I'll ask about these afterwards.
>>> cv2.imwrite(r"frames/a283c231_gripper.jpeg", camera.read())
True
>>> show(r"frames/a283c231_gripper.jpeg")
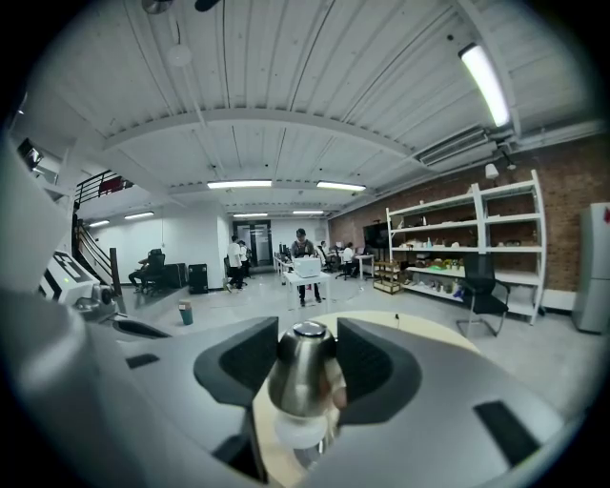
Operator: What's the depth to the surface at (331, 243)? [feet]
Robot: ~19.2ft.
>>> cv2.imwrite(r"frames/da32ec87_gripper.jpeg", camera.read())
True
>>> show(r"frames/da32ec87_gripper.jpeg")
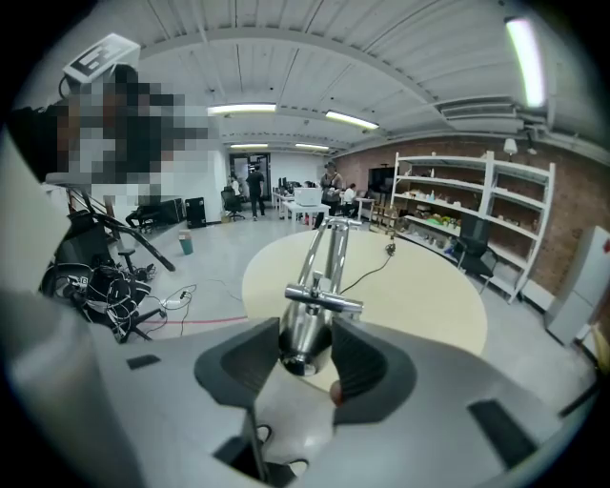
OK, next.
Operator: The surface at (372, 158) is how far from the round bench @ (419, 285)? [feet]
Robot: ~16.3ft.
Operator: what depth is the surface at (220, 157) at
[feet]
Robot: ~12.7ft.
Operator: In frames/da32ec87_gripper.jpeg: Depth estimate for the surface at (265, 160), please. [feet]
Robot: ~15.9ft.
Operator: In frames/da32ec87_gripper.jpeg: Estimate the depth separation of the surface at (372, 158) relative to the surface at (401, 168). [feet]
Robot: ~3.4ft.
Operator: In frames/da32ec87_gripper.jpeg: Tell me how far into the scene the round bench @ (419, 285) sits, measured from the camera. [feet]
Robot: ~1.4ft.
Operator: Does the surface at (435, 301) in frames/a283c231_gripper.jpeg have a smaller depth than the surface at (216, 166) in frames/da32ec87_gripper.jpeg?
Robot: Yep.
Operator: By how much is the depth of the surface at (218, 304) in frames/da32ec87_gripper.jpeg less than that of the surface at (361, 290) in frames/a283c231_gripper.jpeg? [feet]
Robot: 6.8ft.
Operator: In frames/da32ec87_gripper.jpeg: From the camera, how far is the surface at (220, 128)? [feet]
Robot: ~9.7ft.
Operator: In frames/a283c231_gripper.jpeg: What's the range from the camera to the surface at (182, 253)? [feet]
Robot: ~11.8ft.
